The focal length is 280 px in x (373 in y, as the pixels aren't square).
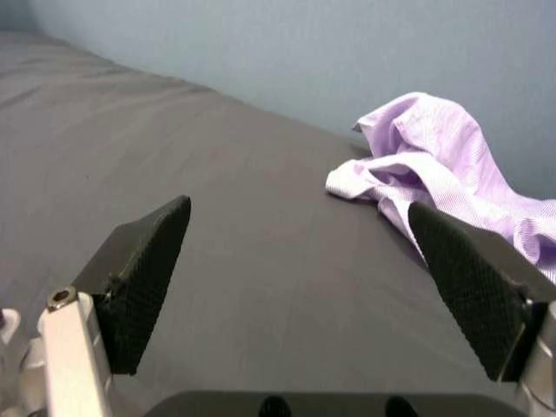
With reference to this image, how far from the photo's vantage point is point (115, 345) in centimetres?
7.8

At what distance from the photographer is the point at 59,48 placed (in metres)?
0.786

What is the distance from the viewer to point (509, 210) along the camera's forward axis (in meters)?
0.392

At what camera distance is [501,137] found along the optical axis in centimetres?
63.7

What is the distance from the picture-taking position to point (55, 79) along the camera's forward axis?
0.623 metres

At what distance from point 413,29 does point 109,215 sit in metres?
0.643

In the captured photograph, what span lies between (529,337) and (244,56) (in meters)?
0.741

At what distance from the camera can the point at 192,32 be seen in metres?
0.739

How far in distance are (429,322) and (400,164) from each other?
0.166 metres

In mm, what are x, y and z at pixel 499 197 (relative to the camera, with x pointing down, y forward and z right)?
(-14, 416, 334)

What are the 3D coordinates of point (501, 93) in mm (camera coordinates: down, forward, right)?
(-190, 604, 491)

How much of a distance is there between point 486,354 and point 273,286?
9.60 inches

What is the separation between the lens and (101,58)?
2.596 feet

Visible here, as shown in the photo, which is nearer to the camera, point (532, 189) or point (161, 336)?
point (161, 336)

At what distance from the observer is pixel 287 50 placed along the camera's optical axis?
0.691 m

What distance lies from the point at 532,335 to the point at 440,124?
1.280 ft

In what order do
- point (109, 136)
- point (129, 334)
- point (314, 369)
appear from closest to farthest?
point (129, 334) → point (314, 369) → point (109, 136)

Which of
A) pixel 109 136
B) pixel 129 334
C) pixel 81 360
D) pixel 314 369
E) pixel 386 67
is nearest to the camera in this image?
pixel 81 360

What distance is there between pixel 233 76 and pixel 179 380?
640mm

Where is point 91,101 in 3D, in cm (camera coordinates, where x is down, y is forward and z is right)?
(-16.7, 57.1, -37.7)

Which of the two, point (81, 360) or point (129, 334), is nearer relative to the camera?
point (81, 360)

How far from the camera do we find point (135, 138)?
1.622 ft
